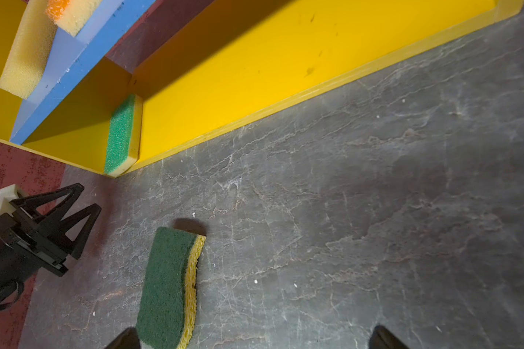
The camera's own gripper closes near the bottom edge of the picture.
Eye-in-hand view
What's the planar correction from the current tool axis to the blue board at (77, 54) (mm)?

141mm left; 99mm up.

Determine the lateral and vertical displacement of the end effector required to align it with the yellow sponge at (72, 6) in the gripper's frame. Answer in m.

0.139m left; 0.130m up.

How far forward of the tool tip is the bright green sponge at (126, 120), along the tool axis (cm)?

34.6cm.

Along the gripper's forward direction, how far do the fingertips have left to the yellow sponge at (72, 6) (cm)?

17.0cm.

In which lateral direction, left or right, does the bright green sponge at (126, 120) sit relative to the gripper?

Left.

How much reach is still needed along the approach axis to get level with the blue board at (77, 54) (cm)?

16.4cm.

